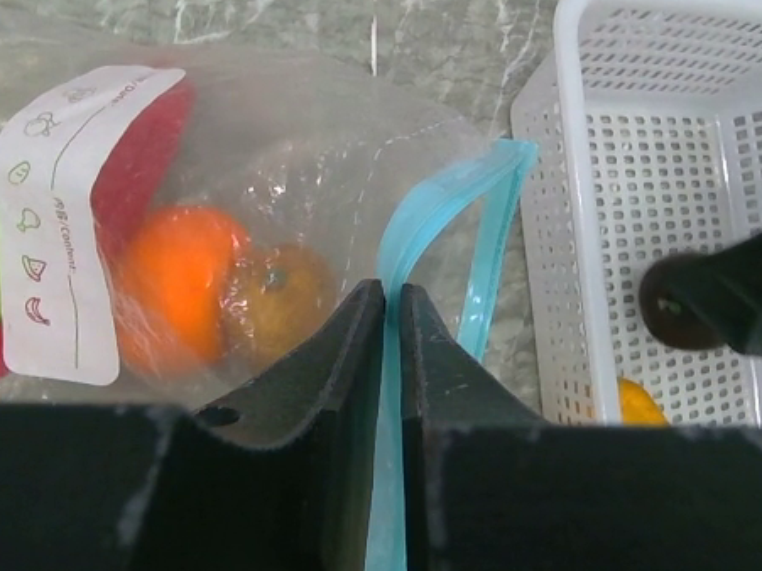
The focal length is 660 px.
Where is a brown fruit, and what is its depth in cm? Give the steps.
Location: (279, 298)
Endpoints: (227, 331), (324, 261)
Apparent size = √((324 − 227)² + (331 − 261)²) = 120 px
True size ≈ 5.1 cm
Depth = focal length × true size ÷ apparent size = 660 × 5.1 ÷ 120 = 28.0 cm
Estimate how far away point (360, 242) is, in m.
0.371
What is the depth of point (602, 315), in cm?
30.8
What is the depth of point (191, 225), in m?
0.272
